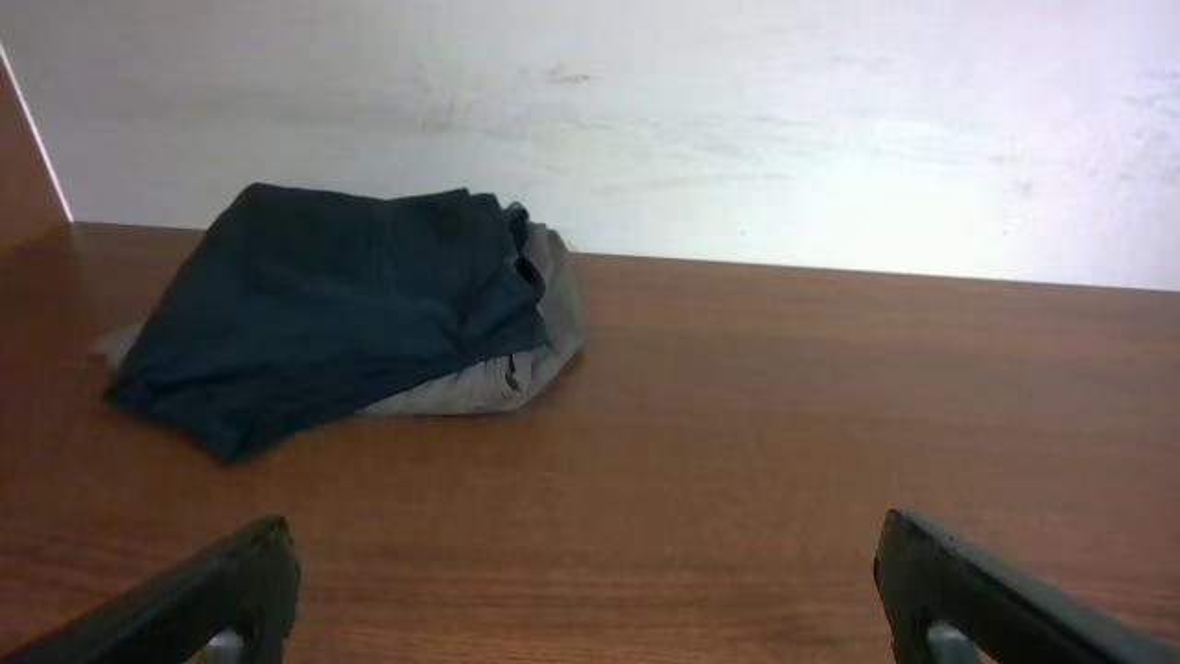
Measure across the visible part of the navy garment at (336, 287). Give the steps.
Physical size ≈ 30.6 cm
Edges: (120, 368), (526, 217)
Apparent size = √((526 - 120)² + (368 - 217)²) = 433 px
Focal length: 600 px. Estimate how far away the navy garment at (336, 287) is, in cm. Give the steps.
Depth = focal length × physical size / apparent size = 600 × 30.6 / 433 = 42.4 cm
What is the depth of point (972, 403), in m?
0.434
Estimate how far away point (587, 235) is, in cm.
61.5
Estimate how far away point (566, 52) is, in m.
0.525
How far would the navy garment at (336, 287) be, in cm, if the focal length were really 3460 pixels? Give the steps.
Depth = focal length × physical size / apparent size = 3460 × 30.6 / 433 = 244.5 cm
